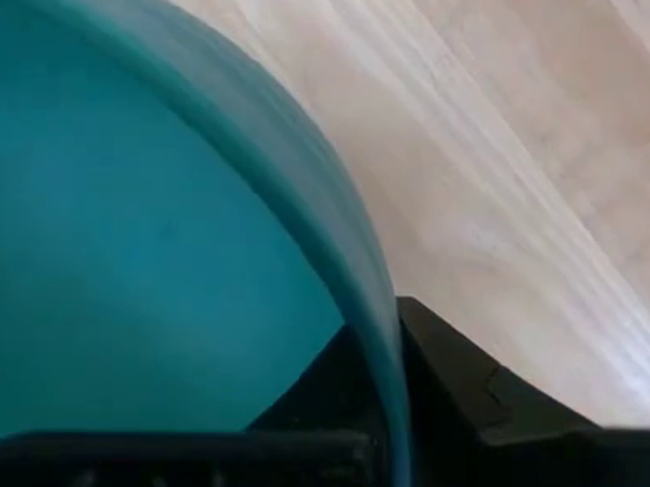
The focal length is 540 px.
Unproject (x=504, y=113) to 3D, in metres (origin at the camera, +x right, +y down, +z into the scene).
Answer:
(0.059, -0.042, 0.174)

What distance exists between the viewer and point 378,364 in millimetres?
72

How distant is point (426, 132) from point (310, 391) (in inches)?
5.08

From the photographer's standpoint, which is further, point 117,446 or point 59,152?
point 59,152

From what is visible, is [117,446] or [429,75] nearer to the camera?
[117,446]

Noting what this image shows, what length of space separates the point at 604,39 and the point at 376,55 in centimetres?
7.2

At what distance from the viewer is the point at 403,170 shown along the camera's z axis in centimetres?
18.1

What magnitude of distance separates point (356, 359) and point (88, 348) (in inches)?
3.54

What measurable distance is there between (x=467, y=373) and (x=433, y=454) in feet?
0.04

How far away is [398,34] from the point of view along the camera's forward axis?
6.86 inches

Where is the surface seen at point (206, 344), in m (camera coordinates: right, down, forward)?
(-0.029, 0.025, 0.133)

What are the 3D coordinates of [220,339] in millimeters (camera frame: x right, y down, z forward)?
(-25, 23, 131)

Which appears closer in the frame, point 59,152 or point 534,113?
point 59,152

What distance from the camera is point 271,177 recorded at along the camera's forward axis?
6.1 cm

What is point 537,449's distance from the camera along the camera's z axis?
0.147ft

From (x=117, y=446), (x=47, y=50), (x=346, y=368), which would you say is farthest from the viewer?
(x=47, y=50)

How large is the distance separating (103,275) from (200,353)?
3.1 centimetres

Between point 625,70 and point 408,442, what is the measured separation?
15.0 cm

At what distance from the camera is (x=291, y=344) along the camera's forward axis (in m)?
0.12

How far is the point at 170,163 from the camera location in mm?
119

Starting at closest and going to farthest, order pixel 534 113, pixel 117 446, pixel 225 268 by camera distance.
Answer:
1. pixel 117 446
2. pixel 225 268
3. pixel 534 113

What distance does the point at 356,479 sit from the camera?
0.115 feet

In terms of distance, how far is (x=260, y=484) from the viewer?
3.5 centimetres
